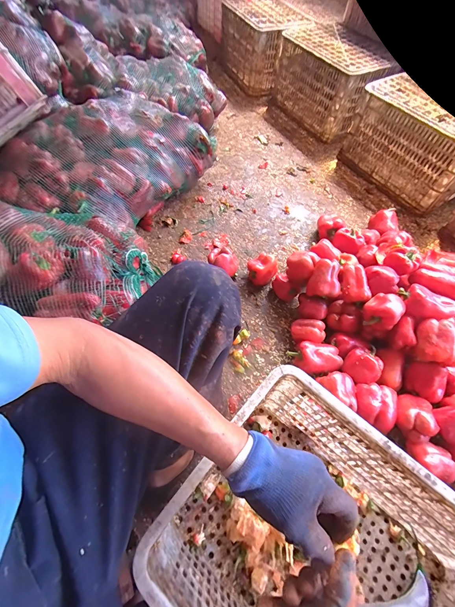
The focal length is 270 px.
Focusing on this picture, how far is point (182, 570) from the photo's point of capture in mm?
432

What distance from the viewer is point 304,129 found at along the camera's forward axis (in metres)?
1.50

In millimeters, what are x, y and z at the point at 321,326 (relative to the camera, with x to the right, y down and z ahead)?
(253, 63, 738)

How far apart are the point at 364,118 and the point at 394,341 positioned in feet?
3.30

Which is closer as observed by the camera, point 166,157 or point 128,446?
point 128,446

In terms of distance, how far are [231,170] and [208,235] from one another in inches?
18.49

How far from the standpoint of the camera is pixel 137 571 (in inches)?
13.12

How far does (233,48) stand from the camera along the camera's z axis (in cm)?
186.7

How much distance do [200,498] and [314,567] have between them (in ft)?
1.08

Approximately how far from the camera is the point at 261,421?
0.65 metres

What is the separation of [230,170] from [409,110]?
0.73 metres

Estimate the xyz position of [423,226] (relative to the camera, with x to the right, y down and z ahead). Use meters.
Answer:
(0.774, -0.304, 1.079)

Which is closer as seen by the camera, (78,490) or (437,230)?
(78,490)

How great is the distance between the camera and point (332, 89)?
126.8 centimetres

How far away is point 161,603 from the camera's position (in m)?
0.32

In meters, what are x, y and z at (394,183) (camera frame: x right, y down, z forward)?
(0.698, -0.504, 1.145)

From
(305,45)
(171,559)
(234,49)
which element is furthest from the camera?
(234,49)

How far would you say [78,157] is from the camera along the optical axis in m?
1.12

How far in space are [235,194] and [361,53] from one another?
2.956 feet

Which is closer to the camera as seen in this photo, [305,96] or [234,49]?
[305,96]

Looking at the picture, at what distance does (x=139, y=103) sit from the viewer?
3.987ft

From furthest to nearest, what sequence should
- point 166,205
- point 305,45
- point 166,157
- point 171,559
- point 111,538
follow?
point 305,45, point 166,205, point 166,157, point 171,559, point 111,538

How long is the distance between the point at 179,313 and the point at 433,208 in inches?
47.63
